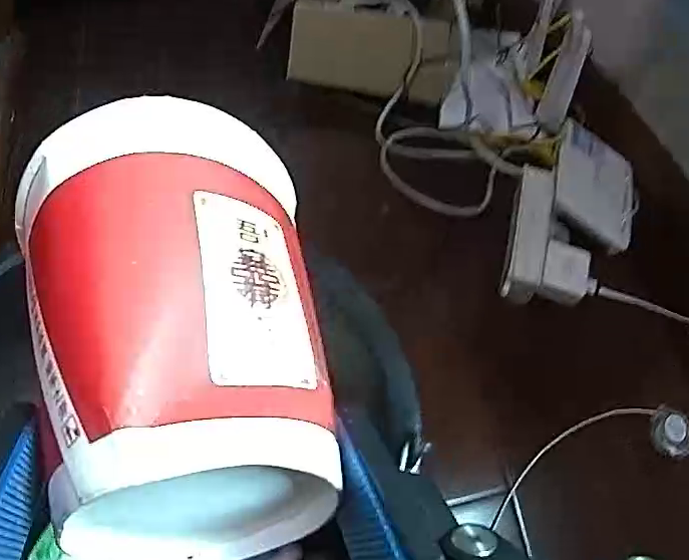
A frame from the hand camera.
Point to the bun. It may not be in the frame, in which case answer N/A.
N/A
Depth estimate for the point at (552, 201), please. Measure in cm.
approx. 60.9 cm
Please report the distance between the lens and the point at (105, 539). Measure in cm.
approx. 9.6 cm
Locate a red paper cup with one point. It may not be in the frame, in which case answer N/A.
(177, 290)
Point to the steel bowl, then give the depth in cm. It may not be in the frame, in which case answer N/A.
N/A
